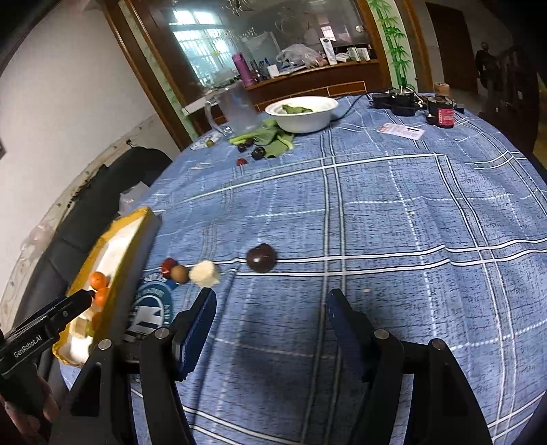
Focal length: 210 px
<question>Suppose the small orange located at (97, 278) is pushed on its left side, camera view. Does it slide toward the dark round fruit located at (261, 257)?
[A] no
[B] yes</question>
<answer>B</answer>
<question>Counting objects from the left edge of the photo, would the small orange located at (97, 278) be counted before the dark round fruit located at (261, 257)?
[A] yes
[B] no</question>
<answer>A</answer>
